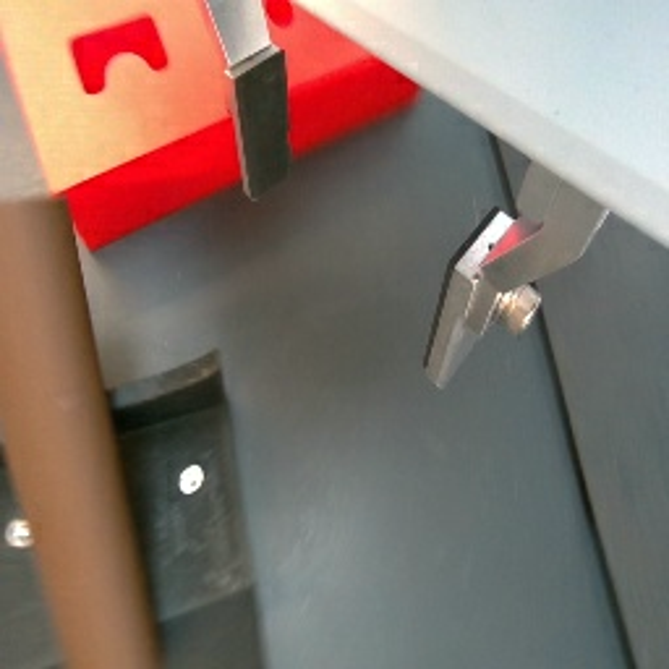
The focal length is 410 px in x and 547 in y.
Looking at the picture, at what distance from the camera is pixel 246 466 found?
0.220 metres

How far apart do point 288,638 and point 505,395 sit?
6.65 inches

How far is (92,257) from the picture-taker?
0.738ft

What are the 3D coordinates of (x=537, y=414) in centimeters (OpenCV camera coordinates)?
(13.6, 3.9, 26.3)

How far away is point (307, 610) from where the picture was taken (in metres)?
0.212

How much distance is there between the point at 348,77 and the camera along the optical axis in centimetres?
23.0

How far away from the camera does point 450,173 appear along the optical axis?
0.939 feet

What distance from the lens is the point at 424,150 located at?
28.5cm

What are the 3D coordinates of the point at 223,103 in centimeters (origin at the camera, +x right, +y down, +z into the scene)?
(-5.2, -8.7, 20.4)

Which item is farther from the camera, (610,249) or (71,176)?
(610,249)

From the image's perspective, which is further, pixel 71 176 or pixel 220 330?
pixel 220 330

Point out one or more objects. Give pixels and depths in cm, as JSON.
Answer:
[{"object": "blurry brown rod", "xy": [69, 445], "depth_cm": 13.5}]

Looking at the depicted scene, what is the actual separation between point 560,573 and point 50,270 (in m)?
0.284

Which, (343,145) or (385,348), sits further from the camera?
(343,145)

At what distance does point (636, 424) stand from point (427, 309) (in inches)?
5.15

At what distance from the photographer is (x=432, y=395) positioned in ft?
0.821

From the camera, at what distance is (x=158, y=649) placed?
179 mm

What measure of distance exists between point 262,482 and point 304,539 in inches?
1.27
